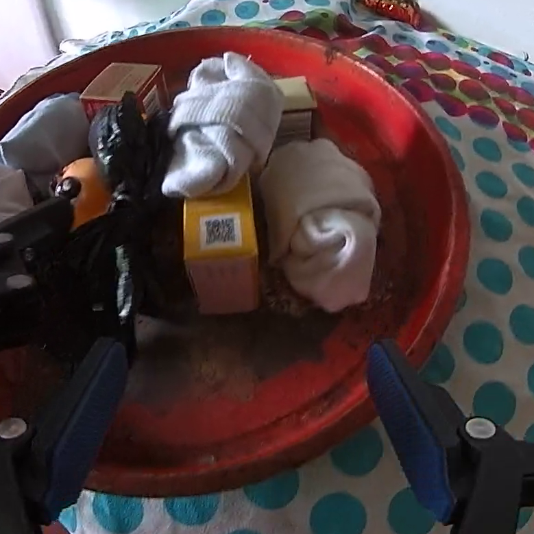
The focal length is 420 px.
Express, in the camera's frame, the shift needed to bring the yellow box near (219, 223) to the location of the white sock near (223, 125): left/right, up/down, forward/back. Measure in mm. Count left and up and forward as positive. -2, 40, -11
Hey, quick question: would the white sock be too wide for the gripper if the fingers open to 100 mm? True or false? False
